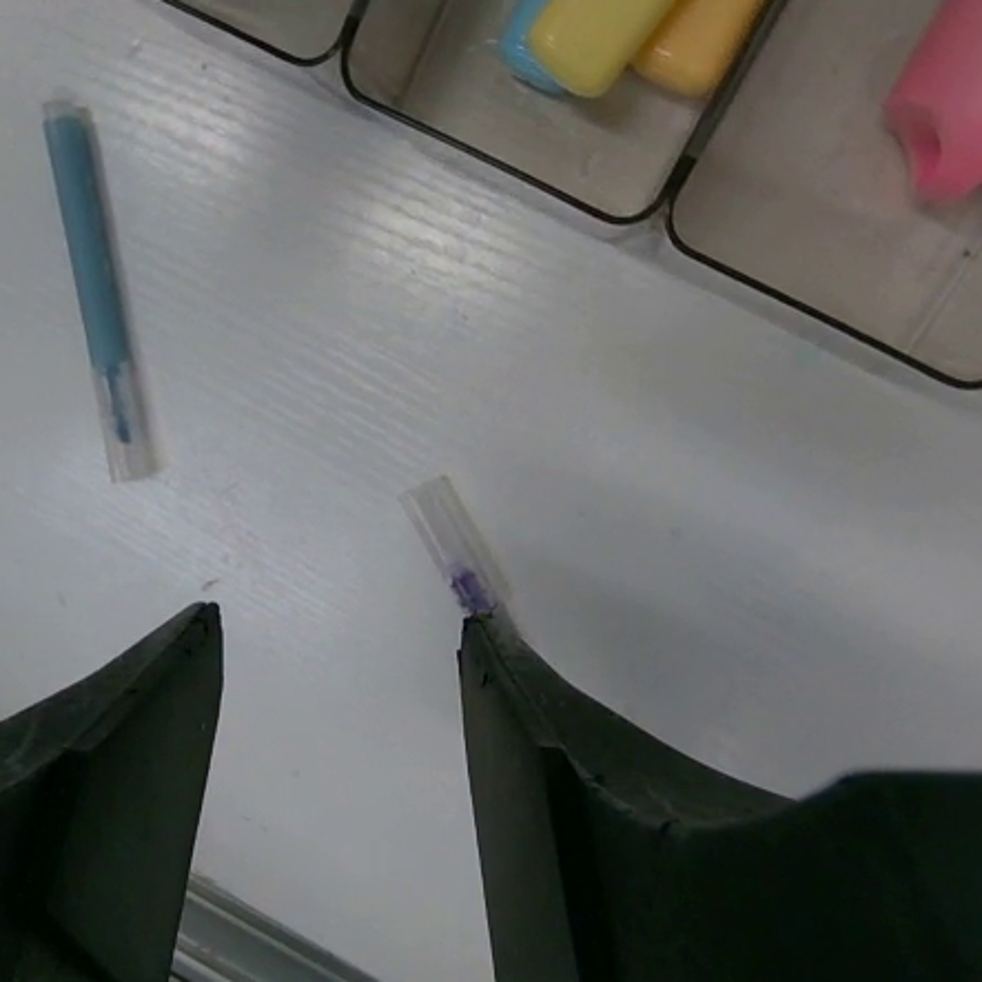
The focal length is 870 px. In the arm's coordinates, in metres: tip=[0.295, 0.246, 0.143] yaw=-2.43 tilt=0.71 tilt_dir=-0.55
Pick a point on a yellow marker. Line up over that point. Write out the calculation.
Yellow marker: at (590, 32)
Where the gripper would land: (460, 499)
Gap right in the picture ≈ 0.035 m
Gap up in the picture ≈ 0.117 m
Picture right, in the arm's axes = (cos(yaw), sin(yaw)) = (cos(-2.43), sin(-2.43)) = (-0.757, -0.653)
Picture up, in the arm's axes = (-sin(yaw), cos(yaw)) = (0.653, -0.757)
Move = gap right · picture right + gap up · picture up = 0.035 · (-0.757, -0.653) + 0.117 · (0.653, -0.757) = (0.050, -0.111) m
Target = tip + move = (0.295, 0.246) + (0.050, -0.111) = (0.345, 0.135) m
Distance to move = √(0.050² + (-0.111)²) = 0.122 m
Lined up already (within 0.02 m)? 0.122 ≥ 0.02, so no
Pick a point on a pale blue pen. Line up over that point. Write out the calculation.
Pale blue pen: at (69, 131)
Where the gripper would land: (460, 499)
Gap right in the picture ≈ -0.121 m
Gap up in the picture ≈ 0.111 m
Picture right, in the arm's axes = (cos(yaw), sin(yaw)) = (cos(-2.43), sin(-2.43)) = (-0.757, -0.653)
Picture up, in the arm's axes = (-sin(yaw), cos(yaw)) = (0.653, -0.757)
Move = gap right · picture right + gap up · picture up = -0.121 · (-0.757, -0.653) + 0.111 · (0.653, -0.757) = (0.164, -0.005) m
Target = tip + move = (0.295, 0.246) + (0.164, -0.005) = (0.459, 0.241) m
Distance to move = √(0.164² + (-0.005)²) = 0.164 m
Lined up already (within 0.02 m)? 0.164 ≥ 0.02, so no
